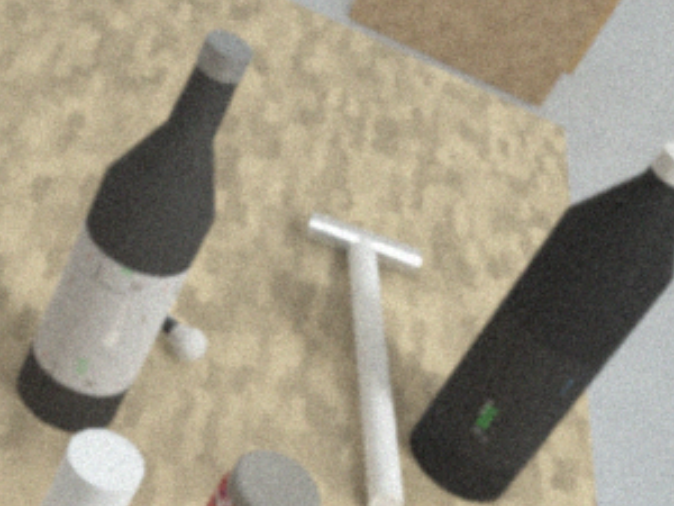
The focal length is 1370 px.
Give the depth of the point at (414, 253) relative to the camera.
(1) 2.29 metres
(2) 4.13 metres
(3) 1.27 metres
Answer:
3
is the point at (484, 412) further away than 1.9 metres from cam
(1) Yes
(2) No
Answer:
2
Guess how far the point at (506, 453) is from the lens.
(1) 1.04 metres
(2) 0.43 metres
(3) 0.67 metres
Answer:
1
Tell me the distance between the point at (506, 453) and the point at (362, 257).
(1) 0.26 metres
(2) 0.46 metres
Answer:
1
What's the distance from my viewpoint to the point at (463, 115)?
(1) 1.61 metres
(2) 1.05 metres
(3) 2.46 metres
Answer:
1
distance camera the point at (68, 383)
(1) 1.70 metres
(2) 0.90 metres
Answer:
2
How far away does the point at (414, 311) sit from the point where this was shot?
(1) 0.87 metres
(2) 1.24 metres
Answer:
2
